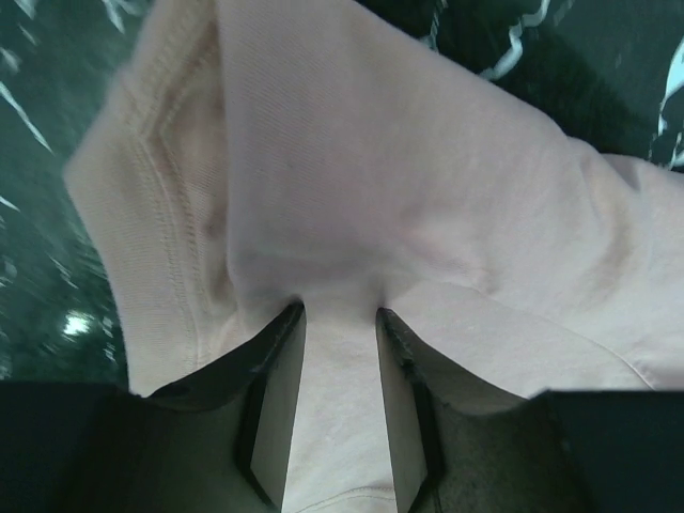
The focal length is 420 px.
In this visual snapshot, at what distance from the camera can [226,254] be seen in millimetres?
135

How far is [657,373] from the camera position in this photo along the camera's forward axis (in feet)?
0.691

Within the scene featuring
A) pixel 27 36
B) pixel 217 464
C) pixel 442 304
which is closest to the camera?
pixel 217 464

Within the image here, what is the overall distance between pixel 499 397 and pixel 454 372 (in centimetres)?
1.6

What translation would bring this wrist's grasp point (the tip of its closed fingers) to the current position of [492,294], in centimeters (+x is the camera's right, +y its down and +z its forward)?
(5.9, -0.6, 1.0)

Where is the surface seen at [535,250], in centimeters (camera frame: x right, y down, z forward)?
(6.8, -0.3, 14.7)

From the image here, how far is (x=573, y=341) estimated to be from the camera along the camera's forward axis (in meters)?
0.191

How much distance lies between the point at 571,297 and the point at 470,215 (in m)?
0.065

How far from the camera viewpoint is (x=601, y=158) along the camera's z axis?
13.2 centimetres

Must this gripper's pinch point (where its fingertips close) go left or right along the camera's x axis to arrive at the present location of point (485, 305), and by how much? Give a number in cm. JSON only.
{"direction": "right", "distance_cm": 6.0}

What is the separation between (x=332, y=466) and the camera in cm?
21.8

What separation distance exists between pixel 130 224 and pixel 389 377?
0.088 m

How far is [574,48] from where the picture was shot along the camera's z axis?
0.116m

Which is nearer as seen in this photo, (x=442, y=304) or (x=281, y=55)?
(x=281, y=55)

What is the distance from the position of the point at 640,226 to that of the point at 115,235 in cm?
17.3

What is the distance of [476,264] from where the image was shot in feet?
0.488

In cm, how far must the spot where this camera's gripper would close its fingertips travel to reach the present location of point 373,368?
4.1

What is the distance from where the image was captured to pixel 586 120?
0.129 metres

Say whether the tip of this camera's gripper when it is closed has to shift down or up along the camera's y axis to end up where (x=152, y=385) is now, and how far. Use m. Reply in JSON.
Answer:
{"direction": "down", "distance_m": 0.030}

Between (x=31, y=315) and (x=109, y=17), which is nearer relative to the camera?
(x=109, y=17)

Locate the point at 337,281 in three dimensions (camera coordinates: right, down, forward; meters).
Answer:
(-0.002, 0.007, 0.148)

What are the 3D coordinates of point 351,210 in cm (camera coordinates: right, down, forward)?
(0.2, -1.6, 13.0)

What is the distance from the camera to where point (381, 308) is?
153 millimetres

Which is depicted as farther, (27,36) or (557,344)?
(557,344)

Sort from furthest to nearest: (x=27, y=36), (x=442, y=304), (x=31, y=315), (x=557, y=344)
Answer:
1. (x=557, y=344)
2. (x=442, y=304)
3. (x=31, y=315)
4. (x=27, y=36)

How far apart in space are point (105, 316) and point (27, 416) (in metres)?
0.120
